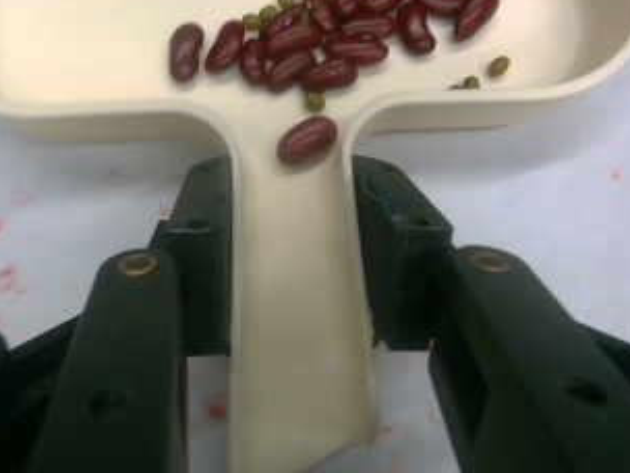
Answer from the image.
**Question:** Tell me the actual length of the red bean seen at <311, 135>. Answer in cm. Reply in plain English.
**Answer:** The overall length of the red bean seen at <311, 135> works out to 1.5 cm.

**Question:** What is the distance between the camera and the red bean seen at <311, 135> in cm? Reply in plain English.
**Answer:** The range from the camera to the red bean seen at <311, 135> is 10.3 cm.

